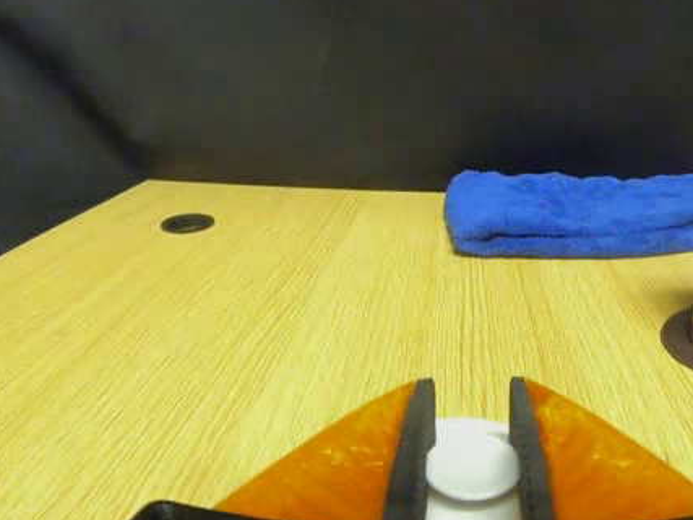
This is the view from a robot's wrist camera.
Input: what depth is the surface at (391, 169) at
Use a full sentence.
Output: The depth of the surface at (391, 169) is 0.595 meters.
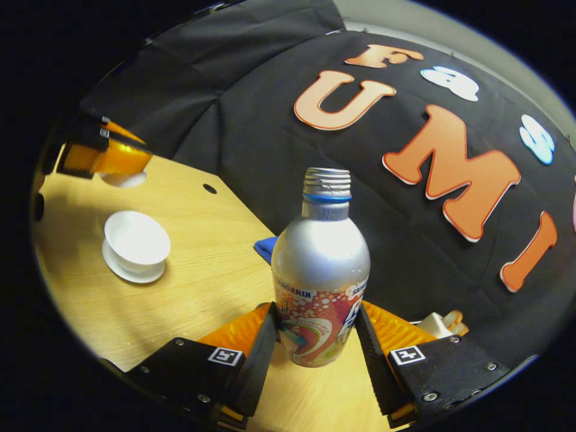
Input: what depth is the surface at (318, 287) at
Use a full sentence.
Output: The depth of the surface at (318, 287) is 0.087 meters.
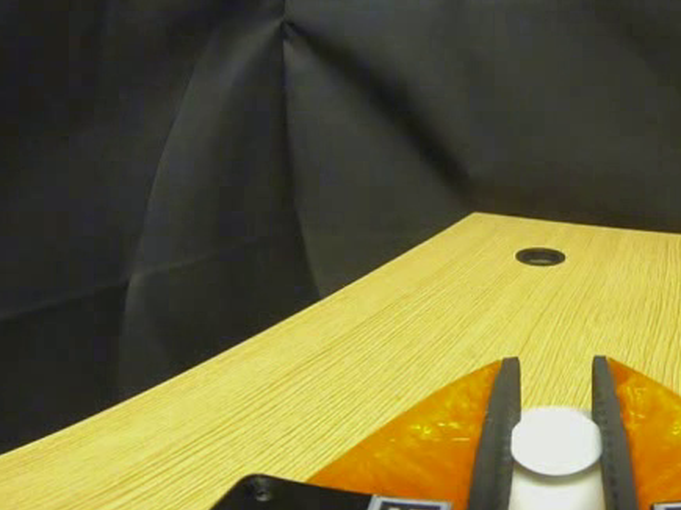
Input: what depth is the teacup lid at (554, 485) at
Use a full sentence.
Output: The depth of the teacup lid at (554, 485) is 0.095 meters.
